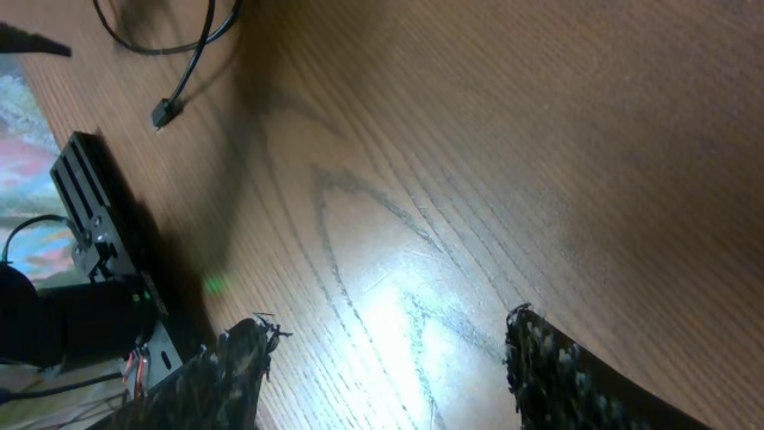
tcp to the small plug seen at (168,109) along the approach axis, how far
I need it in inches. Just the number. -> 11.1
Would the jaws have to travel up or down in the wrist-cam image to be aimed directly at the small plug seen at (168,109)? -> up
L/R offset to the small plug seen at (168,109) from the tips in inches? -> left 7.5
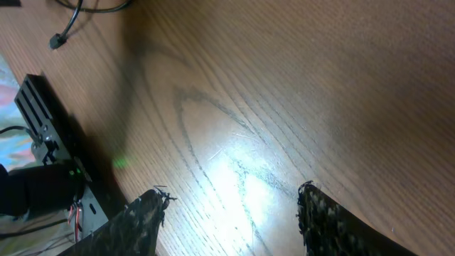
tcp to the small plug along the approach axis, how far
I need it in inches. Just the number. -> 12.1
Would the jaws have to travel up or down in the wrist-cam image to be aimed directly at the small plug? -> up
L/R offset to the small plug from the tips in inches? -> left 10.4
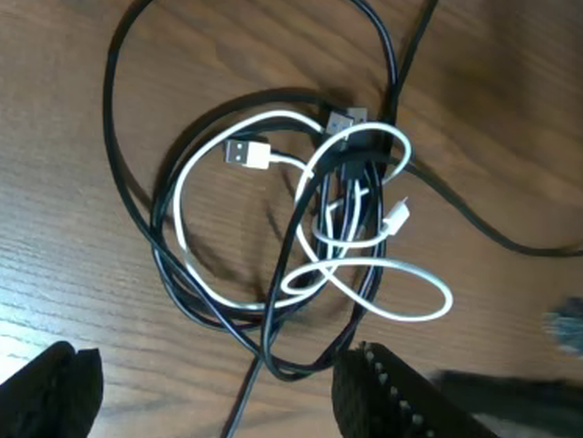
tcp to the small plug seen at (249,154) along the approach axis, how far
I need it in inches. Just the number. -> 7.0
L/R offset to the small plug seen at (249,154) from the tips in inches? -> right 0.6
